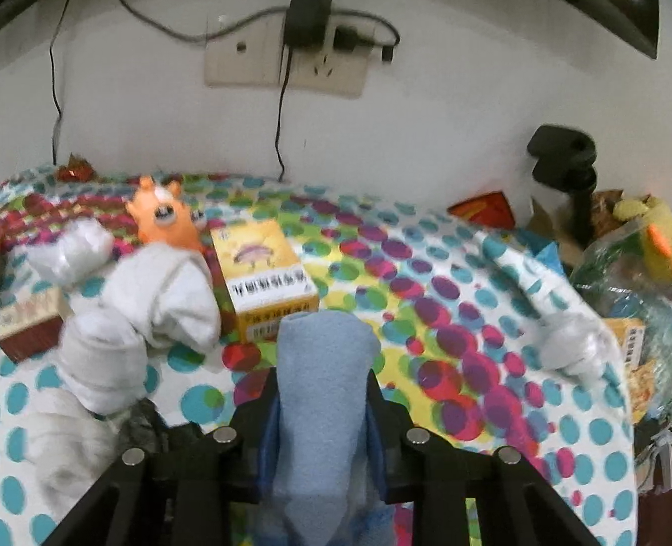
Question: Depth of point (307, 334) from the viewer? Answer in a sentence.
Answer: From the viewpoint of this photo, point (307, 334) is 9.9 centimeters away.

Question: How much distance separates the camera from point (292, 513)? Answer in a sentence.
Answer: The camera depth at point (292, 513) is 7.1 centimeters.

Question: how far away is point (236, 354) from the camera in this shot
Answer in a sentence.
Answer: The distance between the lens and point (236, 354) is 17.3 centimeters.

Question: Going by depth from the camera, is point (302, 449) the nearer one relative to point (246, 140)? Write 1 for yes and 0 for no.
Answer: 1

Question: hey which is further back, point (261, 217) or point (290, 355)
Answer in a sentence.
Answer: Of point (261, 217) and point (290, 355), the one with the larger depth is point (261, 217).

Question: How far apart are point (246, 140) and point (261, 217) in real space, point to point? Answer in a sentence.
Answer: The estimated distance from point (261, 217) to point (246, 140) is 10.9 centimeters.

